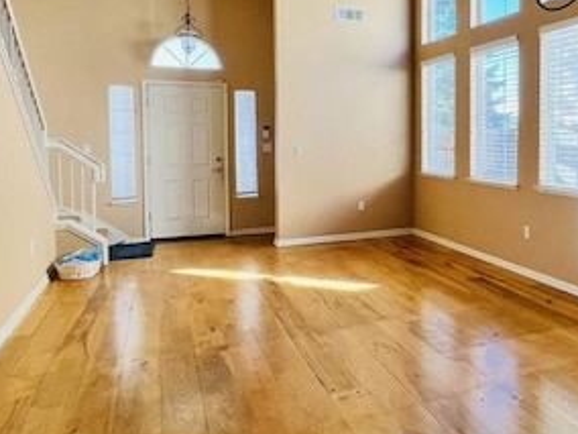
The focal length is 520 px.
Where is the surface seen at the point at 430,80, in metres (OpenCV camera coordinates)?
(1.78, -1.71, 6.16)

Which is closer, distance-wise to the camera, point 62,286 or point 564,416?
point 564,416

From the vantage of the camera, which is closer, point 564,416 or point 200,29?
point 564,416

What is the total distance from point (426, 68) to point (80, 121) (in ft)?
14.2

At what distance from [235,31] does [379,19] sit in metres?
2.11

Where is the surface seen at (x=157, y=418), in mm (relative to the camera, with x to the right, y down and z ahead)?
(-543, 909, 2767)

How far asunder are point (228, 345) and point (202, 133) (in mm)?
4488

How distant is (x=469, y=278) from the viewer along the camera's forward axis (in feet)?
15.1

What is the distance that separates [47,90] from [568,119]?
239 inches

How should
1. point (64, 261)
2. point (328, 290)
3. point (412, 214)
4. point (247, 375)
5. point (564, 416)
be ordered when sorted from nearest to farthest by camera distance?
point (564, 416) → point (247, 375) → point (328, 290) → point (64, 261) → point (412, 214)

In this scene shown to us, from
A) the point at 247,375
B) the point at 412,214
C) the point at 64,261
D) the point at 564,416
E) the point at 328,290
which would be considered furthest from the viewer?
the point at 412,214

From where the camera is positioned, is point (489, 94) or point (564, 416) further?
point (489, 94)

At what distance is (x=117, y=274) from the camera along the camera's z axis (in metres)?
5.68

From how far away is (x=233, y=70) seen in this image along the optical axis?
7.44 metres

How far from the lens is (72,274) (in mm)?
5485

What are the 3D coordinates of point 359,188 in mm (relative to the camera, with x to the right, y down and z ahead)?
(946, -382, 6597)

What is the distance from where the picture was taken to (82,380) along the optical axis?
3.28m

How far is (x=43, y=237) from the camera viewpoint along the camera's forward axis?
5.34 meters

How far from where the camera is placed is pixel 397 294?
431 centimetres

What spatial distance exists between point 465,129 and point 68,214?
427 cm

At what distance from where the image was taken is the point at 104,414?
113 inches

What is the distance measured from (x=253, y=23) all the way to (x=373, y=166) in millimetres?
2715

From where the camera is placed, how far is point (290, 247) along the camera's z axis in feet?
21.2
